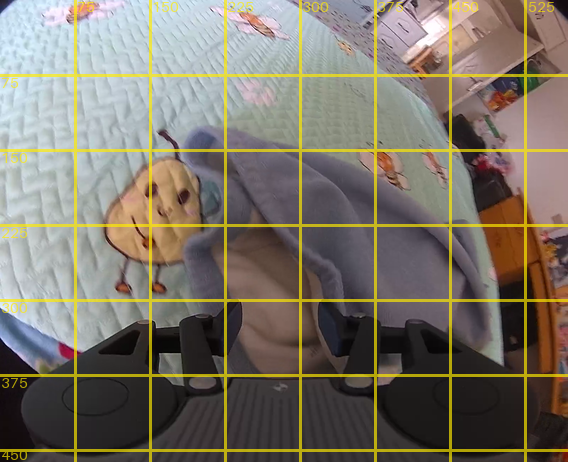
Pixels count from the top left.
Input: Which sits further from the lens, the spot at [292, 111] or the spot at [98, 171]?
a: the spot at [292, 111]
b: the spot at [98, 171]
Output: a
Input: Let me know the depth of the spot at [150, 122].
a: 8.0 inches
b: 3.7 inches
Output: a
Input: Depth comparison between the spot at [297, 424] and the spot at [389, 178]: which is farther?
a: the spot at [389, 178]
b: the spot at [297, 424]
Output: a
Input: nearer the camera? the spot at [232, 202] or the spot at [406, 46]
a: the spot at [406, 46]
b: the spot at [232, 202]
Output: b
